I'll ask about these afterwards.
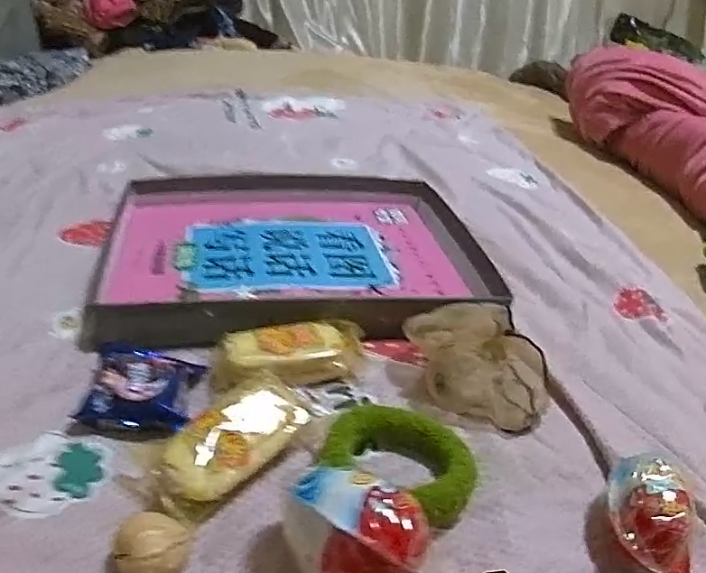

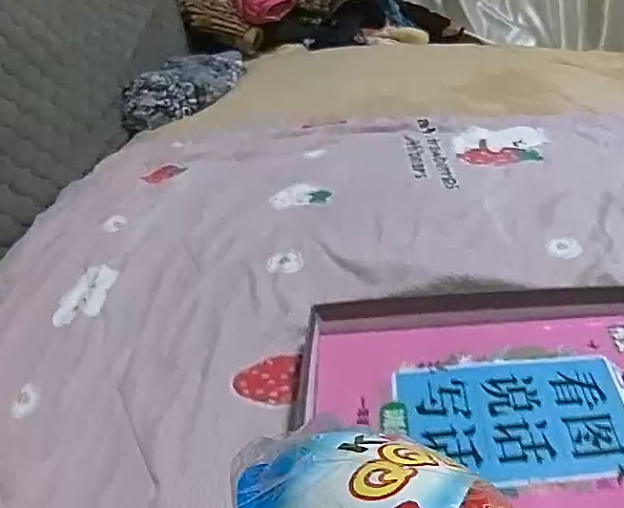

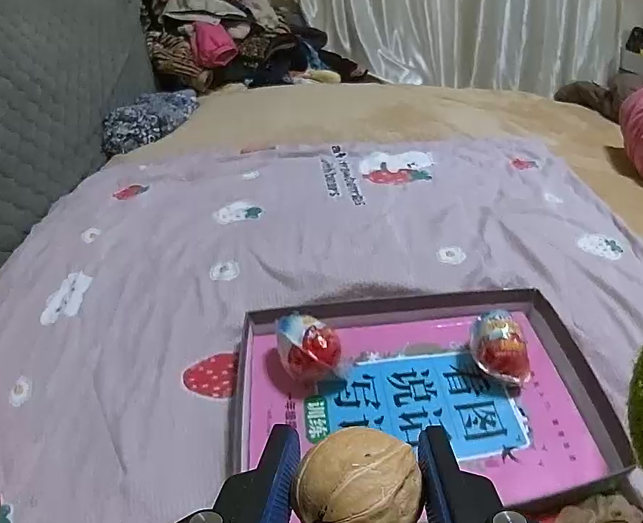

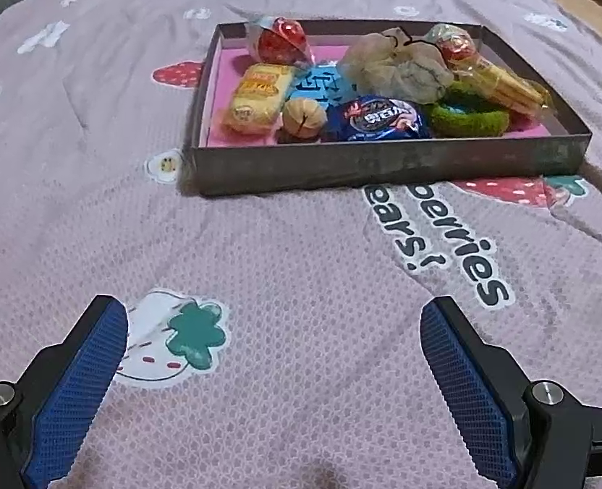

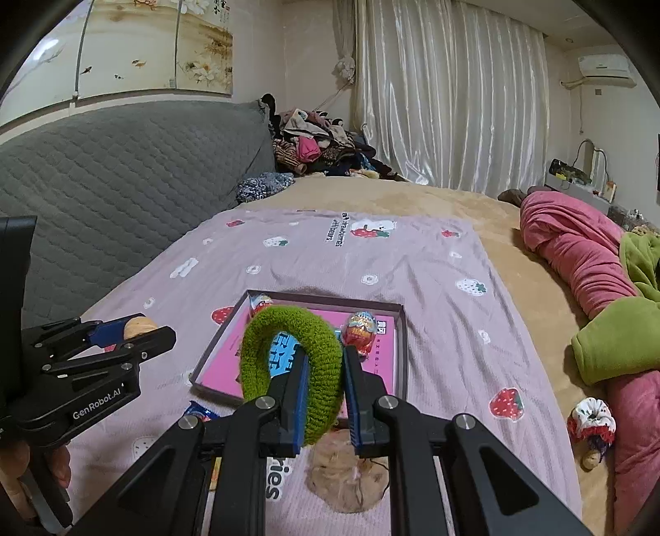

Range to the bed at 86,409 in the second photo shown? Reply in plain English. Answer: Approximately 43.9 cm.
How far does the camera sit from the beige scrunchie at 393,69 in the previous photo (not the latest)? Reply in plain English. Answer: I'd say 33.3 cm.
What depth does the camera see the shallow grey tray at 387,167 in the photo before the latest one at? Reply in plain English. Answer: That's 29.0 cm.
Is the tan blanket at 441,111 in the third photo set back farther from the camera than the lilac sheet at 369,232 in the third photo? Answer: yes
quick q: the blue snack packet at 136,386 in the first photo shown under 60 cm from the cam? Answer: yes
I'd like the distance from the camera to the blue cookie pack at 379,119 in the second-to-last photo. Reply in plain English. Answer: Around 30.3 cm.
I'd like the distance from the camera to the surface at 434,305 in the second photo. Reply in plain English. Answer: I'd say 47.0 cm.
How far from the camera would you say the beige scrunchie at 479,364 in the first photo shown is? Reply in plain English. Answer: The beige scrunchie at 479,364 in the first photo shown sits about 32.3 cm away.
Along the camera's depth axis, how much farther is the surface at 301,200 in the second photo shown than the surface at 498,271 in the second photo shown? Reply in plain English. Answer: Estimated 17.8 cm.
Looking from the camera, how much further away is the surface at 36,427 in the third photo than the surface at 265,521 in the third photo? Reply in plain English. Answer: 25.5 cm.
